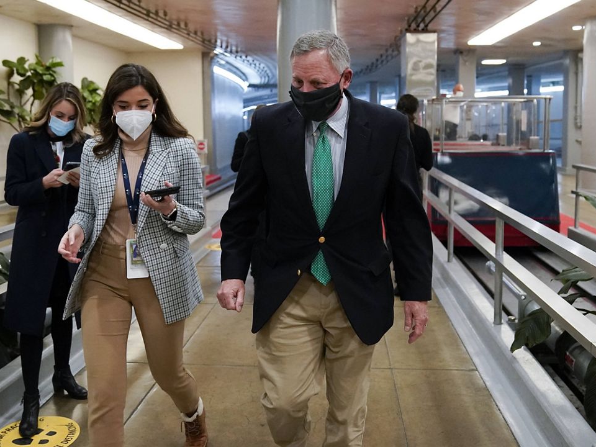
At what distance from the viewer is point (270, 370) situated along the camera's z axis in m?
2.48

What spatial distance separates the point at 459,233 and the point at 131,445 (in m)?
6.28

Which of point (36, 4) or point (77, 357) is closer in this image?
point (77, 357)

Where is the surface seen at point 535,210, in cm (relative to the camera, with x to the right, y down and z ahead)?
(287, -16, 903)

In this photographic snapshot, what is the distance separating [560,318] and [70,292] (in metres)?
1.88

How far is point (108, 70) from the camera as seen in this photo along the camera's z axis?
2003cm

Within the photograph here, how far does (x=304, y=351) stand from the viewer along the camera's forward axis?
2.48 m

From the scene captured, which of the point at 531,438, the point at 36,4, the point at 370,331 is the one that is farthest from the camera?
the point at 36,4

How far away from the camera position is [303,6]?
690 centimetres

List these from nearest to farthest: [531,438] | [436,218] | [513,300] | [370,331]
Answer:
1. [370,331]
2. [531,438]
3. [513,300]
4. [436,218]

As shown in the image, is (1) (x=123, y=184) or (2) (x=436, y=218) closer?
(1) (x=123, y=184)

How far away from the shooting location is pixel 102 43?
754 inches

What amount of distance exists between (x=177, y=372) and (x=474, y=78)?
20.2m

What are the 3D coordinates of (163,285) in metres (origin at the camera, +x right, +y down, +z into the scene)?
(-0.51, 0.23, 2.86)

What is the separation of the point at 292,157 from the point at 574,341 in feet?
8.38

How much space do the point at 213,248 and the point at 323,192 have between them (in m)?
6.46

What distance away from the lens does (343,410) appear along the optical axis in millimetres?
2526

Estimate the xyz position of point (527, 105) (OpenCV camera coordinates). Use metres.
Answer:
(2.87, -1.47, 9.36)

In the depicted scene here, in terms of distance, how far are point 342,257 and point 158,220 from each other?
2.68 feet

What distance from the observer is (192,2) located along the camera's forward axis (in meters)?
13.1

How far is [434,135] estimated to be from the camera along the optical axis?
30.6ft

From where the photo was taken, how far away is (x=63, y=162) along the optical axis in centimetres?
351

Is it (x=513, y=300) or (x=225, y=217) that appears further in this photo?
(x=513, y=300)
